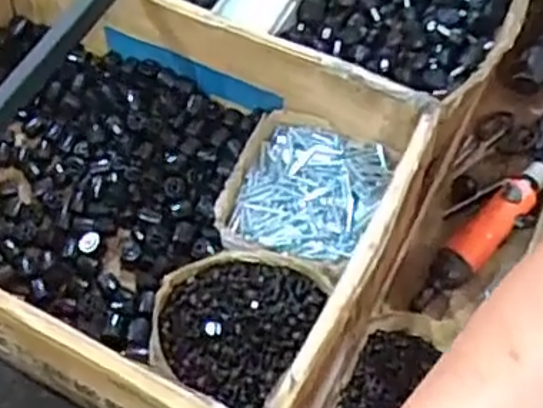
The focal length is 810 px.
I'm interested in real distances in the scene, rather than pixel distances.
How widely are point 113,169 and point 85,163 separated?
0.034 m

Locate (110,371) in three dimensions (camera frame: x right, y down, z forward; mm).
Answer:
(-115, 118, 592)

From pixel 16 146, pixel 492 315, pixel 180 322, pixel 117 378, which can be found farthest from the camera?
pixel 16 146

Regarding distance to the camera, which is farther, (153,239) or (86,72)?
(86,72)

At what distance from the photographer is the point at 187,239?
0.811m

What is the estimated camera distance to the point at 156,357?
2.298ft

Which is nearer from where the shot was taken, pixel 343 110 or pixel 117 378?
pixel 117 378

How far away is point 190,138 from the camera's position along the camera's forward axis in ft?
2.863

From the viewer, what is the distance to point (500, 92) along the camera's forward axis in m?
0.988

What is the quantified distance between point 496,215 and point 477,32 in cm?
22.8

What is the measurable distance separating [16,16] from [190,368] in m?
0.507

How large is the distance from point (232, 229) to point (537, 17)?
0.534 metres

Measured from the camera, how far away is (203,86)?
2.892 ft

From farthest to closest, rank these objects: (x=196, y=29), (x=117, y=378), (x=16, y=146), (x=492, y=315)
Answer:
(x=16, y=146) → (x=196, y=29) → (x=117, y=378) → (x=492, y=315)

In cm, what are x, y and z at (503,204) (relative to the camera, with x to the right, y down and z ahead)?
(24.2, -0.1, 86.2)

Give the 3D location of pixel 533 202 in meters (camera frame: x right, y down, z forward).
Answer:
(0.277, -0.003, 0.875)

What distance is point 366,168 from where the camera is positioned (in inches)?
31.37

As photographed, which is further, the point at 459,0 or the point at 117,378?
the point at 459,0

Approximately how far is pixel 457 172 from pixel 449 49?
0.142m

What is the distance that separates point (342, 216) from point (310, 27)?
28.5 centimetres

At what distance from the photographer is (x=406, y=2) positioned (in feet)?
3.232

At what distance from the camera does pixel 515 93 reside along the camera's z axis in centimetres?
98.9

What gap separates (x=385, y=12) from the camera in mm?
977
